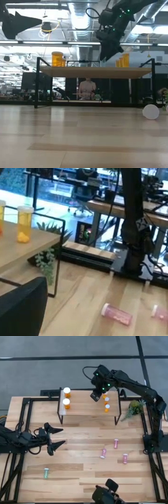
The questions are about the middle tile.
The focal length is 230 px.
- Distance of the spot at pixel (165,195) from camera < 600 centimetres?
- Yep
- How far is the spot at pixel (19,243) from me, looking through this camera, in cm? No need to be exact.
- 41 centimetres
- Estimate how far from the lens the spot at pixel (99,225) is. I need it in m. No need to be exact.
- 2.13 metres
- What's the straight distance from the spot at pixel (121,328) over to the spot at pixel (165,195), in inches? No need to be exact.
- 94 inches
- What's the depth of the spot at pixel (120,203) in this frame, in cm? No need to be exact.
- 211 centimetres
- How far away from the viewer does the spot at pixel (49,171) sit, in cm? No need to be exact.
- 425 centimetres
